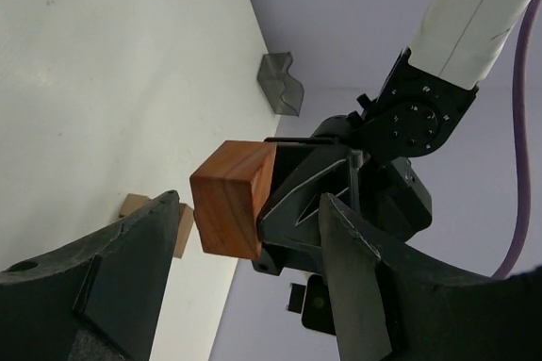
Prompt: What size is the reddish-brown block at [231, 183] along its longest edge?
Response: 0.055 metres

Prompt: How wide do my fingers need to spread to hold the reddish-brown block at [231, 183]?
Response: 0.033 metres

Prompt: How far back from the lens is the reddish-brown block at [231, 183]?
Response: 0.160 metres

